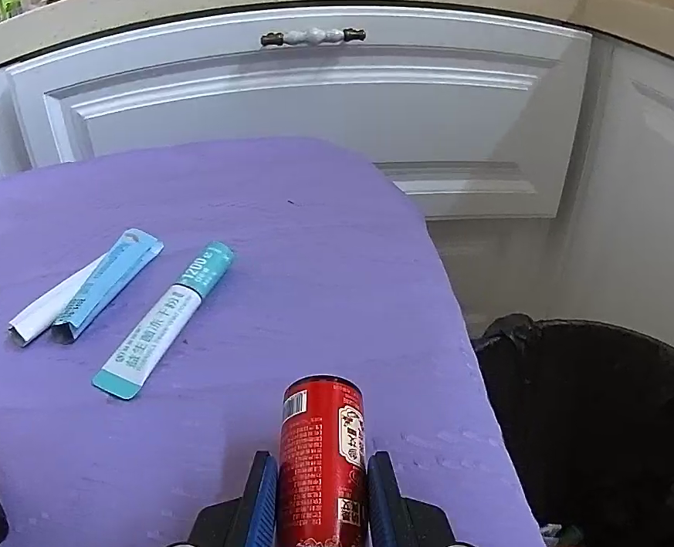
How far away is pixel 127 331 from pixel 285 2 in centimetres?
48.8

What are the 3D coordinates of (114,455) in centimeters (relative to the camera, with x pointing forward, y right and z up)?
(14.6, -7.9, -6.2)

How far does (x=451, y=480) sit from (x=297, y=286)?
4.62 inches

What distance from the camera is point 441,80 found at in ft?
1.90

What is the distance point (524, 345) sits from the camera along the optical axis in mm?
314

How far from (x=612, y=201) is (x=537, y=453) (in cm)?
44.3

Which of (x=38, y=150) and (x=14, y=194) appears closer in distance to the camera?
(x=14, y=194)

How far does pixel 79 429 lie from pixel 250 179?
216 mm

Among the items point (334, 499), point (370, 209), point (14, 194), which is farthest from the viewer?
point (14, 194)

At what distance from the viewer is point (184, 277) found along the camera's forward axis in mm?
211

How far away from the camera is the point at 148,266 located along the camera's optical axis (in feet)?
0.80

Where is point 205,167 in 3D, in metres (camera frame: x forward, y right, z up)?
(0.351, -0.099, 0.083)

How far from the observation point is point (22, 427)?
0.15 metres

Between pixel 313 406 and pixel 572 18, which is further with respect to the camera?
pixel 572 18

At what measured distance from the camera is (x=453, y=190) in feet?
2.24

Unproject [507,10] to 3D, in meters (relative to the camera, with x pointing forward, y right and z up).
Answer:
(0.553, 0.230, 0.369)

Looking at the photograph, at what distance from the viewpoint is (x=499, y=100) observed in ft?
1.98

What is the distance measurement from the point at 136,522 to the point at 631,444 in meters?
0.36

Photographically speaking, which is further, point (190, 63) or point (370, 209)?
point (190, 63)

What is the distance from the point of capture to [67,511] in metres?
0.13

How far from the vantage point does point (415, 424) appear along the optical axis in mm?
156

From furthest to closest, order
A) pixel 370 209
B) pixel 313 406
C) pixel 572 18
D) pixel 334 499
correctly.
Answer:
pixel 572 18 → pixel 370 209 → pixel 313 406 → pixel 334 499

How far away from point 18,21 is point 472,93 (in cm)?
61.2
